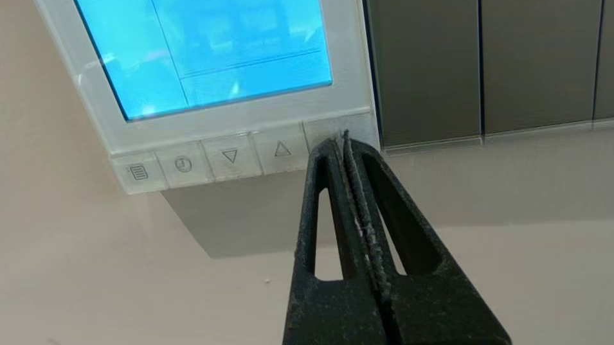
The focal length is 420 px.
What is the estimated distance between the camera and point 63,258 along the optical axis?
0.171m

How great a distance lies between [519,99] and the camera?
0.373 ft

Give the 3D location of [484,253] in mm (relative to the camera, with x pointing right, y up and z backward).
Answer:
(67, -31, -159)

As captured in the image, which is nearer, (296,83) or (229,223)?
(296,83)

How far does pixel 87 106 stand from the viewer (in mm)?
120

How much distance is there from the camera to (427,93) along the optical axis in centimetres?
11.5

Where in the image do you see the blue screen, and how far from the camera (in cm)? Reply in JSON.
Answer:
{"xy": [197, 21], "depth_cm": 10.8}

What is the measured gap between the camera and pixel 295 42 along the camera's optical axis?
109 mm

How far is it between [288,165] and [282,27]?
0.040 metres

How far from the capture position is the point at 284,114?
118mm

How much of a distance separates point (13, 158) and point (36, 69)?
0.127ft

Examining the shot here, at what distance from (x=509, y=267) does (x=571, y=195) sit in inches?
1.40

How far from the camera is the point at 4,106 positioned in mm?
138

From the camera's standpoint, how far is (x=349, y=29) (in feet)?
0.352

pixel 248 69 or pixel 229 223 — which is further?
pixel 229 223

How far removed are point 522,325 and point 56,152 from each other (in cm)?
19.8

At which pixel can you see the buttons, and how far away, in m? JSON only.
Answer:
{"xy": [229, 157], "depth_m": 0.125}

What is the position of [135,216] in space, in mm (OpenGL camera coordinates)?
(-67, -17, -159)
